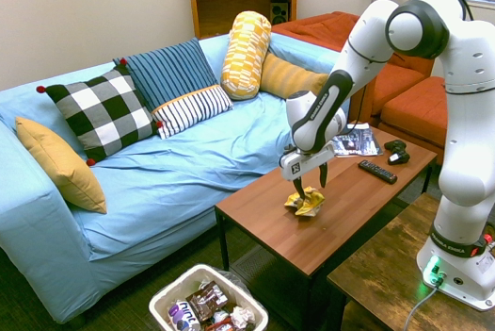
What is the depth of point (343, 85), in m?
0.869
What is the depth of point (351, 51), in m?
0.855
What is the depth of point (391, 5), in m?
0.781
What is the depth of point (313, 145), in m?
0.976
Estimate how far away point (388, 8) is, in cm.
77.7
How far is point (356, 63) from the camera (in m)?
0.857
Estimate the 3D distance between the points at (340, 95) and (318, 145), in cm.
15.4
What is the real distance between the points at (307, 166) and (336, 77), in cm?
37.0
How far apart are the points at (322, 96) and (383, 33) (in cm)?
20.1
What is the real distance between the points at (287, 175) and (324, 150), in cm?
15.4
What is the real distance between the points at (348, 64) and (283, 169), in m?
0.399
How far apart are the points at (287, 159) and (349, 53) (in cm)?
38.6
